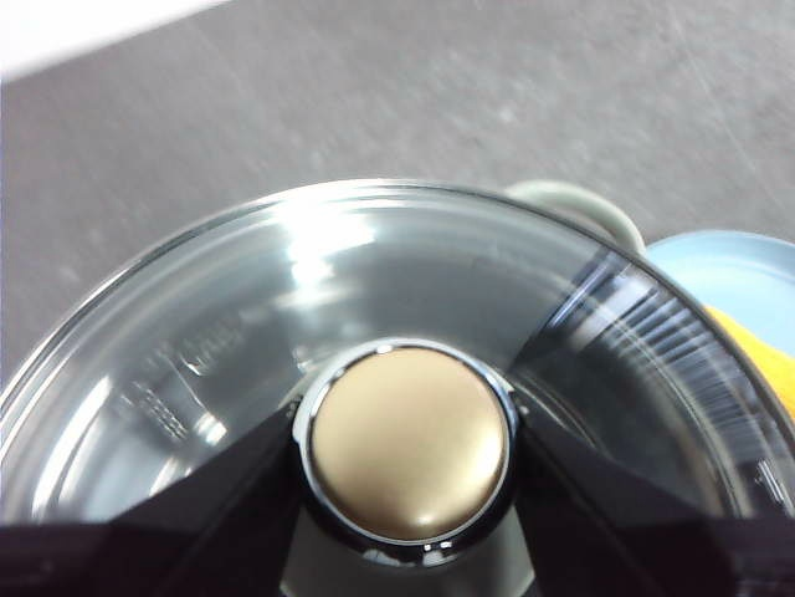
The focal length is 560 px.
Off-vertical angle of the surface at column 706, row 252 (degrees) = 55
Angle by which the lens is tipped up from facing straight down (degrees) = 32
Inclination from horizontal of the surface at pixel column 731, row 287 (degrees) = 3
